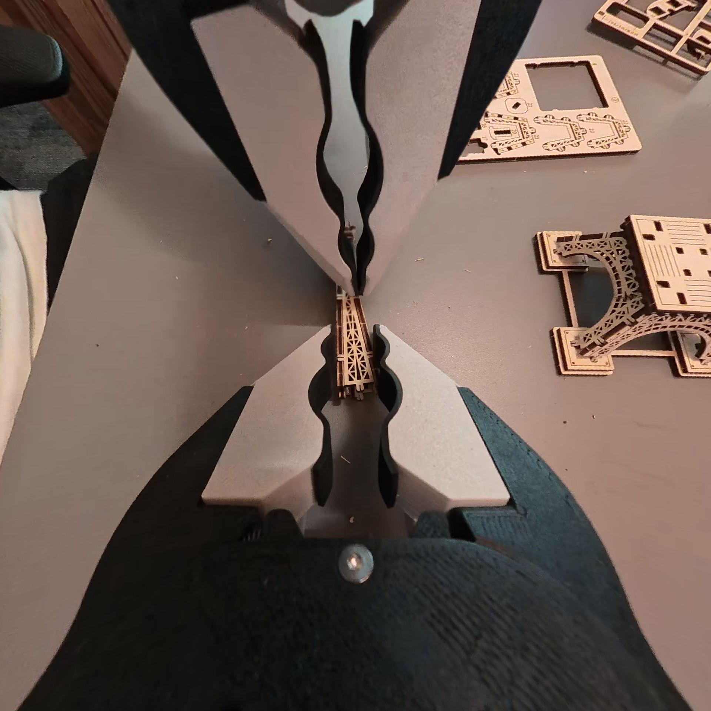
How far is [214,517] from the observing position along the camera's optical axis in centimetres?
6.0

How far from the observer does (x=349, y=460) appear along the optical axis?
0.460 ft

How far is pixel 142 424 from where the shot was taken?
5.68 inches

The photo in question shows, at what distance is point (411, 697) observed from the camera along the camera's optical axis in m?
0.037

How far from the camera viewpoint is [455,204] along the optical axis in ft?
0.599

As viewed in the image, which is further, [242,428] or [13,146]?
[13,146]

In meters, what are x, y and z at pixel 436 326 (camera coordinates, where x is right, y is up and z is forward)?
(0.043, 0.016, 0.160)

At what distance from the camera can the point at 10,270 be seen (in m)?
0.207

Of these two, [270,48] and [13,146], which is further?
[13,146]

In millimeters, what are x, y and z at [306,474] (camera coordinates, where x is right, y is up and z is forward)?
(-11, -27, 68)

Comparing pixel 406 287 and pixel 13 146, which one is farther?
pixel 13 146

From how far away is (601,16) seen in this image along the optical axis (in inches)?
8.78

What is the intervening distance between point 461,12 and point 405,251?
0.358 ft

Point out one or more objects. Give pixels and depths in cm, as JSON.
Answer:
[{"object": "chair armrest", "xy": [30, 65], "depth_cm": 27.0}, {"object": "grey table", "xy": [192, 346], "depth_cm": 15.6}]

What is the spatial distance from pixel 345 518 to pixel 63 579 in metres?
0.120

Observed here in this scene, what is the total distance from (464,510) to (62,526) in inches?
6.78

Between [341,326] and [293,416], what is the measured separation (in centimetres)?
7.2

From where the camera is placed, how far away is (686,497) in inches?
5.35
